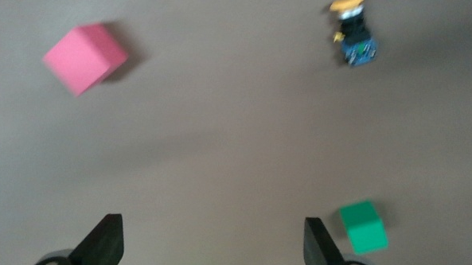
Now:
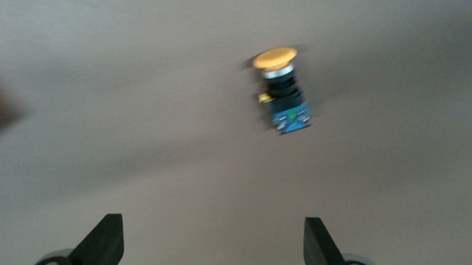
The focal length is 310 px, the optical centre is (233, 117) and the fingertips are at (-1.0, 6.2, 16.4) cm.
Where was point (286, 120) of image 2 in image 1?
[355, 55]
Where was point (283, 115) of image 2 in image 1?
[353, 51]
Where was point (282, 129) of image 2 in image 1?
[352, 63]
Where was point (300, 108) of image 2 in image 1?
[368, 43]
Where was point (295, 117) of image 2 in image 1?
[363, 52]
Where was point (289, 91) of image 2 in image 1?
[359, 30]
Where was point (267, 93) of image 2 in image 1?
[340, 32]
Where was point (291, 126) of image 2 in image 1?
[360, 60]
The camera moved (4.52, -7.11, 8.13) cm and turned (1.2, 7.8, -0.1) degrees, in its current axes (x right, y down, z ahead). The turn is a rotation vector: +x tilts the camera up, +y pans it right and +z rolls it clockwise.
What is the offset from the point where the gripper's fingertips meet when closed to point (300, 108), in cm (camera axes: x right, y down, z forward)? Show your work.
In image 1: (368, 43)
Lens distortion: small
Corrected for the turn = (368, 43) rotated by (-1.2, -7.8, 0.1) degrees = (320, 53)
Disparity in y = 53 - 108 = -55 px
Pixels from centre = 53 - 117 = -64 px
Depth = (focal length * move down - pixels from centre * move ahead) / disparity = (310 * (-7.11) - (-64) * 8.13) / (-55) = (-2204.1 - (-520.32)) / (-55) = -1683.78 / (-55) = 30.6 cm
Right of the camera = (x - centre x) * depth / focal length = (300 - 233) * 30.6 / 310 = 6.6 cm
Down from the camera = (y - centre y) * depth / focal length = (108 - 117) * 30.6 / 310 = -0.9 cm
From the fingertips = (right, down, depth) - fingertips = (6.6, -0.9, 30.6) - (-1.0, 6.2, 16.4) = (7.6, -7.1, 14.2) cm
If I closed now, would that point be between the fingertips? no
